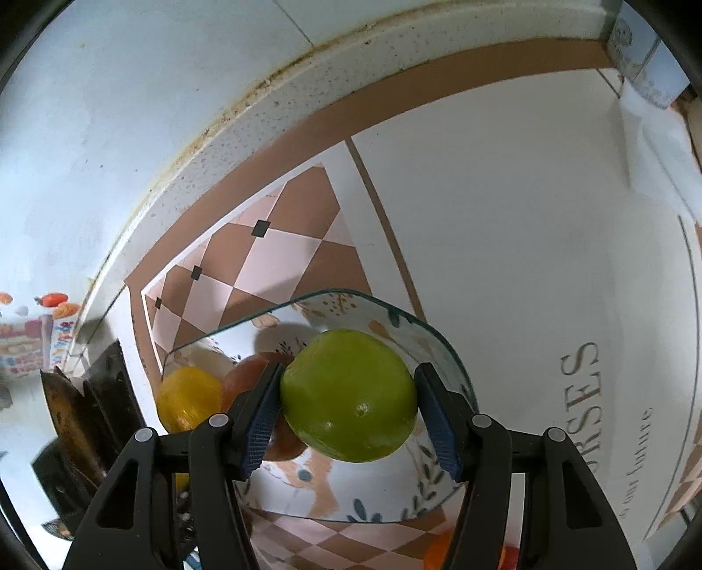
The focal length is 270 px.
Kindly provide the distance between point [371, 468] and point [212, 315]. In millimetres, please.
approx. 175 mm

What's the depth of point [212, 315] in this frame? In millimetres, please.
approx. 211 mm

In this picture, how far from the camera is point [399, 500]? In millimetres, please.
approx. 139 mm

